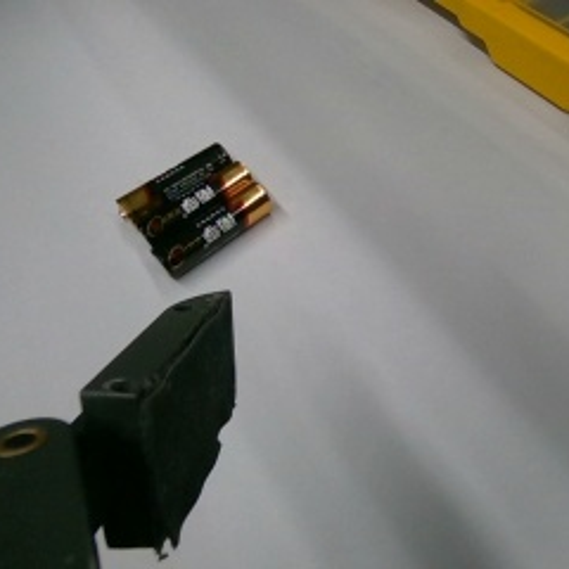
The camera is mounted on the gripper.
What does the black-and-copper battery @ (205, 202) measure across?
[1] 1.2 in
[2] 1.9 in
[2] 1.9 in

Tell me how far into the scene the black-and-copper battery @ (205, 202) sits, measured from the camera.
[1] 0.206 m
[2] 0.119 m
[1] 0.206 m

